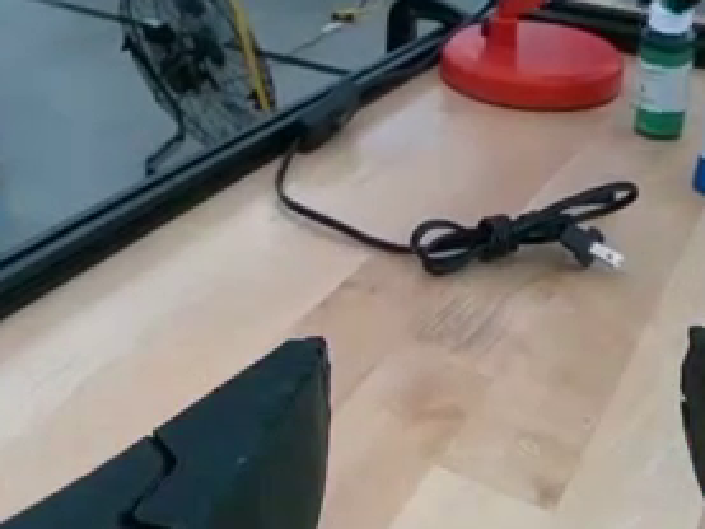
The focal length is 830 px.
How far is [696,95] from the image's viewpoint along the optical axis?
0.663 m

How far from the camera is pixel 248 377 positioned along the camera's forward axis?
9.2 cm

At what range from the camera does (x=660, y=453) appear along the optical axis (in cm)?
33.3

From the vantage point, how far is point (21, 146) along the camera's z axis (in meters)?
2.499

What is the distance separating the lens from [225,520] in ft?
0.227

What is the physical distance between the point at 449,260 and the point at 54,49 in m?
3.097

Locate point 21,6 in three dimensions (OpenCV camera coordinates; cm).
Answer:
(-141.0, -111.2, 358.1)

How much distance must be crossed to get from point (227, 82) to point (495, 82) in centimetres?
177.5

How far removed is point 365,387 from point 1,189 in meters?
2.140

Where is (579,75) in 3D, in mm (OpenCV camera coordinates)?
(181, -151, 635)

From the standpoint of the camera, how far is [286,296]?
42.1 cm

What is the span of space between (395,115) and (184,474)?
566mm

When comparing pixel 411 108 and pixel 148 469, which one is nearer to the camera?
pixel 148 469

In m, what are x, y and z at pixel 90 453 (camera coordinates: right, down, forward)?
(-0.101, 0.073, 0.336)

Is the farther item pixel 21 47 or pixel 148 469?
pixel 21 47

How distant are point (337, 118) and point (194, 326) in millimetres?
227

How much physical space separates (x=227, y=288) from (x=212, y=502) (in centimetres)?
36.6

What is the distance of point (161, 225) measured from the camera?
1.573 feet

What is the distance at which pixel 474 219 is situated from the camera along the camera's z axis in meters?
0.486

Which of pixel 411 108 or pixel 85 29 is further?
pixel 85 29

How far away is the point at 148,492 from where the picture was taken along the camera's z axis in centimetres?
6.8

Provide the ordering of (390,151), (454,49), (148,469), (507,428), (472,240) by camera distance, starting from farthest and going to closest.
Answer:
(454,49) → (390,151) → (472,240) → (507,428) → (148,469)

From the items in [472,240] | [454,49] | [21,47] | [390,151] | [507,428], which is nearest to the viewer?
[507,428]
